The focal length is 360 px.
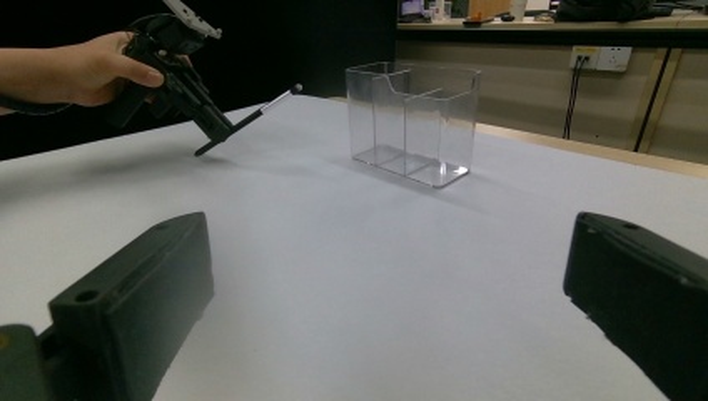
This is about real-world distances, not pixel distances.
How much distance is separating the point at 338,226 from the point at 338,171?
11.1 centimetres

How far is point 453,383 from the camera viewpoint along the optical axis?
0.170 meters

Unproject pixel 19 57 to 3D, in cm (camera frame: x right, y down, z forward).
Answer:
(-32.8, -13.9, 35.4)

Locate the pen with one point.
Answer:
[269,104]

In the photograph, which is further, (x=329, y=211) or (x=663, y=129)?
(x=663, y=129)

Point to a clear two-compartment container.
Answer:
(413,122)

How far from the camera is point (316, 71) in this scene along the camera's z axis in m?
1.117

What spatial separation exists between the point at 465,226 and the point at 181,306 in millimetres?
246

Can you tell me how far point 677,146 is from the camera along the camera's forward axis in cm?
120.0

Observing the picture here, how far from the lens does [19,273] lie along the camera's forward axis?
270 mm

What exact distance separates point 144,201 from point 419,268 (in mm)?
285

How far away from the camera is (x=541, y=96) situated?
140.0cm

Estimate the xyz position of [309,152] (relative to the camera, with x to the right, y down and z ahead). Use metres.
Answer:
(-0.054, -0.058, 0.450)

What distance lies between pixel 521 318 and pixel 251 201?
0.250m

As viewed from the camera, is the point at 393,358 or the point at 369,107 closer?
the point at 393,358

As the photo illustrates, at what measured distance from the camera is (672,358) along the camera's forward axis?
0.199 feet

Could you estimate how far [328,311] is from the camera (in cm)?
21.7

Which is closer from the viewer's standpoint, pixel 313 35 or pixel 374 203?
pixel 374 203

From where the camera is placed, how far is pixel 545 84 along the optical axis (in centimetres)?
137.9
